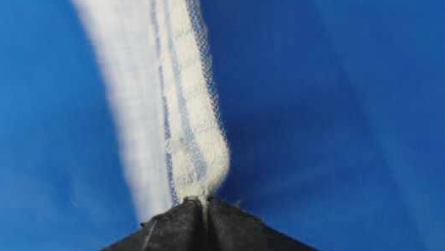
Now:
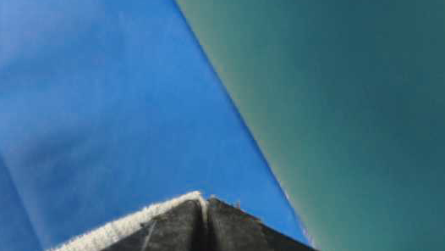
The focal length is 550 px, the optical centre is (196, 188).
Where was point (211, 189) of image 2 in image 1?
out of view
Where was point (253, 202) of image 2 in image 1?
out of view
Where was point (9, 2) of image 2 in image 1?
out of view
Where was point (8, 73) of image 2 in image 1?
out of view
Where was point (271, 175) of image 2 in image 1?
out of view
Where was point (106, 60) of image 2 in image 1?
out of view
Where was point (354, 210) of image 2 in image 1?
out of view
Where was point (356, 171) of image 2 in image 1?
out of view
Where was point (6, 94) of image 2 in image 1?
out of view
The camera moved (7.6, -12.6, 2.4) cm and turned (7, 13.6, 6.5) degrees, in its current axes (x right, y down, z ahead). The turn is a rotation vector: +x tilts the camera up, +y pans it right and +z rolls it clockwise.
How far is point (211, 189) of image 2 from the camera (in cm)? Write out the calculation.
Match in image 1: out of view, so can't triangulate
Estimated depth ≈ 38.5 cm
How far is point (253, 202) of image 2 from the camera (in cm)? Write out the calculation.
Match in image 1: out of view, so can't triangulate
Estimated depth ≈ 38.5 cm
